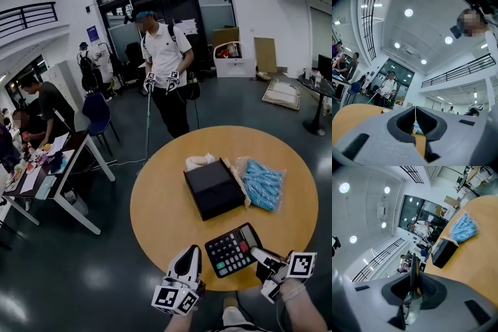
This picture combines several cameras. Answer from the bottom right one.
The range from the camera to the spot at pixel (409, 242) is 5.5 m.
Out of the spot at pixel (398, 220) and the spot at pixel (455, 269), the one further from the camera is the spot at pixel (398, 220).
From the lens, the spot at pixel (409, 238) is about 5.5 m away.
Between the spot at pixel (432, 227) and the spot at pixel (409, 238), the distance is 4.3 m.
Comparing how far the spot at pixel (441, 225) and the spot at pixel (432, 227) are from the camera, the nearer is the spot at pixel (432, 227).
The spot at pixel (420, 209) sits 3.6 m from the camera.
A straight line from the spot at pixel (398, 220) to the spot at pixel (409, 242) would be 2.8 m long.
